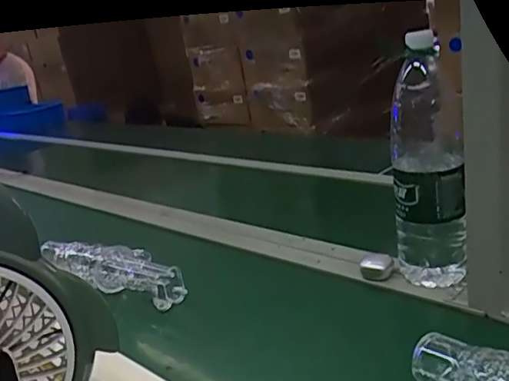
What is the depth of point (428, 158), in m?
0.650
